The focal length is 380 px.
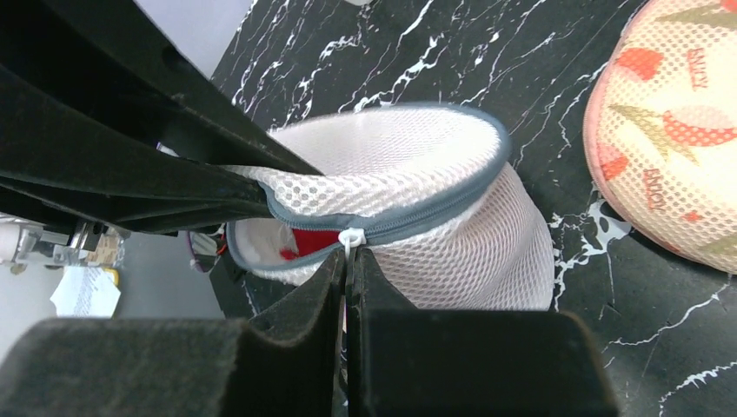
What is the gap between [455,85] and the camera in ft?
1.078

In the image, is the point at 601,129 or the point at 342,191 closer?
the point at 342,191

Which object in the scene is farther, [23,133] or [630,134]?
[630,134]

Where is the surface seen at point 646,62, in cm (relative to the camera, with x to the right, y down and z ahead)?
(14.5, -7.9, 19.5)

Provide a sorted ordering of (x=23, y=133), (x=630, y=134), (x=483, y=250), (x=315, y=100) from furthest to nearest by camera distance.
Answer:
(x=315, y=100), (x=630, y=134), (x=483, y=250), (x=23, y=133)

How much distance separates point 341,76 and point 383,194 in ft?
1.062

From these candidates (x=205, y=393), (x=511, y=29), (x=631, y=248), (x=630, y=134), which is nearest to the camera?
(x=205, y=393)

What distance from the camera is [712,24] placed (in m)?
0.185

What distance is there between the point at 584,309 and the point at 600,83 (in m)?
0.137

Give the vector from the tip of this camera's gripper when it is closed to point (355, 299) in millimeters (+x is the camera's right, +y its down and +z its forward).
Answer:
(5, 6, -50)

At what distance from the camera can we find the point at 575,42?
0.271 metres

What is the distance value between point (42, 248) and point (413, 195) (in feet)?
2.766

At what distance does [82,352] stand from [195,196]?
10.2 centimetres

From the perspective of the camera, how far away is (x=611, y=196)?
0.672 ft

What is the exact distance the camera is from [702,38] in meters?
0.186

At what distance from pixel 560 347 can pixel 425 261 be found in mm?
124

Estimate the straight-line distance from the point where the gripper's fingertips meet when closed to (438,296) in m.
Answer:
0.047

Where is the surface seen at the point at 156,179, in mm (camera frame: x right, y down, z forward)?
(-65, -10, 115)

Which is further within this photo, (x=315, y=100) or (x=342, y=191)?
(x=315, y=100)

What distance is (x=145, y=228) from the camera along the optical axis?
0.158 m

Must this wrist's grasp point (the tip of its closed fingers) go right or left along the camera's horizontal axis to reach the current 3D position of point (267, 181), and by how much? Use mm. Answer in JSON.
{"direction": "left", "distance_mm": 31}

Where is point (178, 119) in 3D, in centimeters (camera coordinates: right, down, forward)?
(-6.3, -3.1, 12.5)

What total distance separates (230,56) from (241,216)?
1.807ft

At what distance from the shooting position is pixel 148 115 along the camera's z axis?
0.123m

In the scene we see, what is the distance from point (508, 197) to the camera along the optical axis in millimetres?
191

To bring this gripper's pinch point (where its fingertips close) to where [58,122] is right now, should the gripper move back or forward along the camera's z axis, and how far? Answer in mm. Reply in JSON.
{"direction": "back", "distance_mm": 58}

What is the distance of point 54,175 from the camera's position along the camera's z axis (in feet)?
0.299
